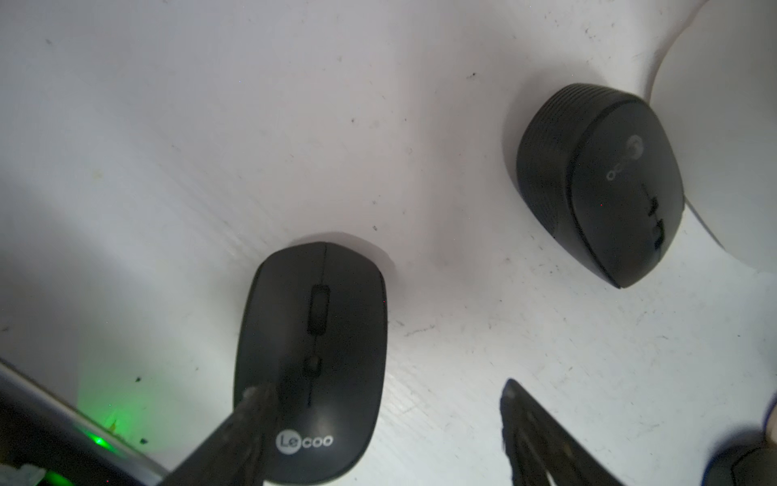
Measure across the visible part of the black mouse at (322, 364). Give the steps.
Physical span: about 5.7 cm
Edge pixels: (236, 355), (384, 371)
Span in pixels = sqrt((384 - 236)^2 + (371 - 355)^2) = 149 px
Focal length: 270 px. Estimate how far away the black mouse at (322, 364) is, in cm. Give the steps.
Distance = focal length * physical span / span in pixels = 270 * 5.7 / 149 = 10.3 cm
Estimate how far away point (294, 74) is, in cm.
11.3
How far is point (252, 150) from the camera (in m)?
0.114
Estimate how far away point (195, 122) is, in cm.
11.0
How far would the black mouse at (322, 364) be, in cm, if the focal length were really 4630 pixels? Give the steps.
Distance = focal length * physical span / span in pixels = 4630 * 5.7 / 149 = 177.1 cm
